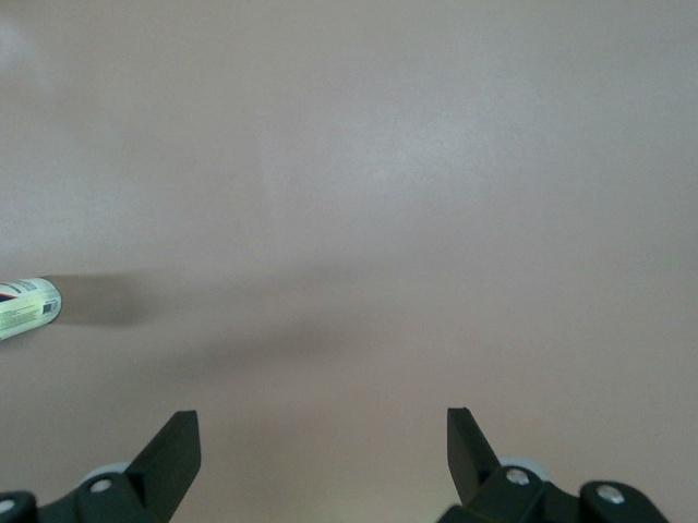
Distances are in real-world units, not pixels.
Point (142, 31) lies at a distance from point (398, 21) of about 35.5 cm.
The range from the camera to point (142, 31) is 58.0 cm.
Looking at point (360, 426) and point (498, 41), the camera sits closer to point (498, 41).
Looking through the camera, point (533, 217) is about 61.1 cm away.
